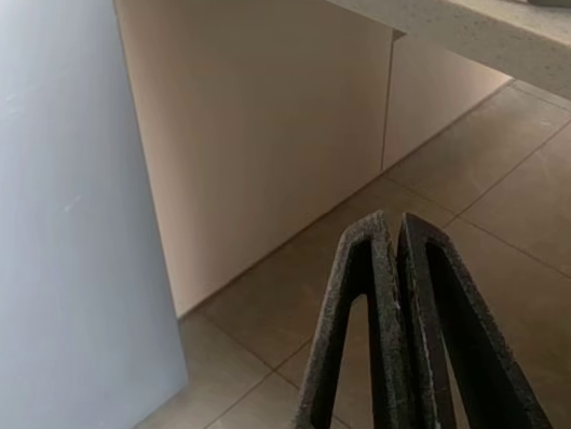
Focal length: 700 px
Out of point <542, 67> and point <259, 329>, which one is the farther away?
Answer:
My answer is point <259, 329>.
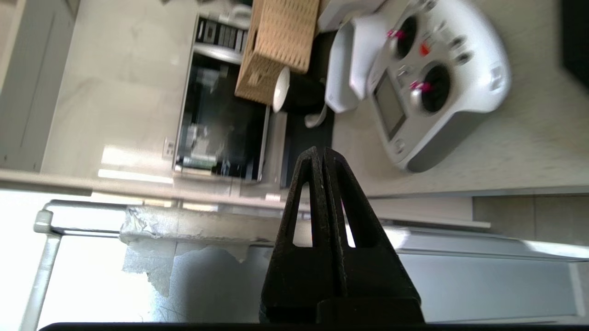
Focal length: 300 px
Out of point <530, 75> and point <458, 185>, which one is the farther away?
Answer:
My answer is point <458, 185>.
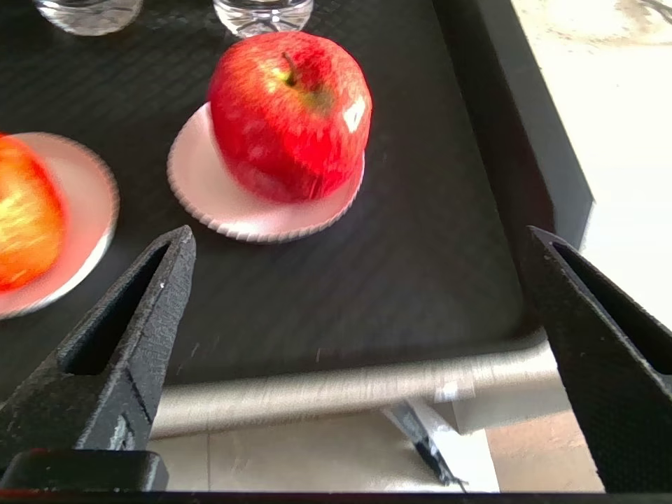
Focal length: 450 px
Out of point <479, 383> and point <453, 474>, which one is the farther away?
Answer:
My answer is point <453, 474>.
